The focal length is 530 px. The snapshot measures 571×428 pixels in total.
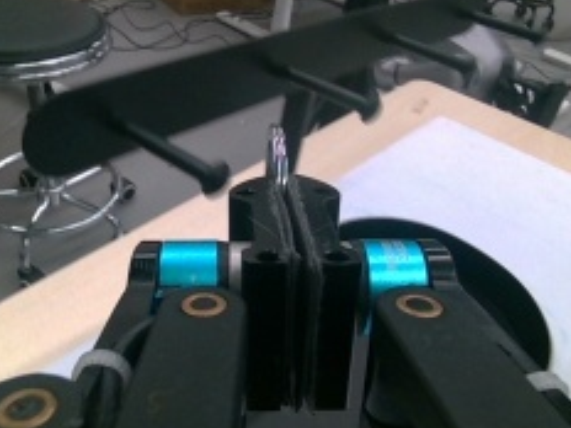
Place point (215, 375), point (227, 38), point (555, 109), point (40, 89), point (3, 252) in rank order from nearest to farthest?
point (215, 375) → point (40, 89) → point (3, 252) → point (555, 109) → point (227, 38)

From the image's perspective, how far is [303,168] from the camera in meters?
0.50

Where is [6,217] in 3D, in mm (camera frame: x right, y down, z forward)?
(-670, 9, 1212)

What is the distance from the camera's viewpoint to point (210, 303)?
7.5 centimetres

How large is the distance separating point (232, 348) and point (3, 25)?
98.7 cm

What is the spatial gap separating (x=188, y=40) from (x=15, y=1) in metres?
1.28

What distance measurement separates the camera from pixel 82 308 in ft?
1.07

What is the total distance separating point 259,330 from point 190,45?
86.99 inches

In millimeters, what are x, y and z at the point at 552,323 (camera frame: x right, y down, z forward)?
(179, 74, 379)

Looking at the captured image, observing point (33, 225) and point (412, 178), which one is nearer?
point (412, 178)

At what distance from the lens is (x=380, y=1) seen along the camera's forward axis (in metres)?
1.31

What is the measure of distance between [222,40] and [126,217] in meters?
1.21

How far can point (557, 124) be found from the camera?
2.16m

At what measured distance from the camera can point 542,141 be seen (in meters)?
0.61

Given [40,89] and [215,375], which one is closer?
[215,375]

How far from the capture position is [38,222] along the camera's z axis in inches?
47.89

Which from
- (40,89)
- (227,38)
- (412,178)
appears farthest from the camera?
(227,38)

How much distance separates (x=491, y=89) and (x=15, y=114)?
1.61 meters

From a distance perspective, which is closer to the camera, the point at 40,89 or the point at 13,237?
the point at 40,89

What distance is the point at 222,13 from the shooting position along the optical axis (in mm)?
2403

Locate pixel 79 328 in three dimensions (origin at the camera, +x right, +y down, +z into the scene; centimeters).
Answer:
(-12.6, 7.0, 31.3)

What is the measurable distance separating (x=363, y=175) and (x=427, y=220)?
0.241 feet

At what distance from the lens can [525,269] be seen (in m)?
0.42
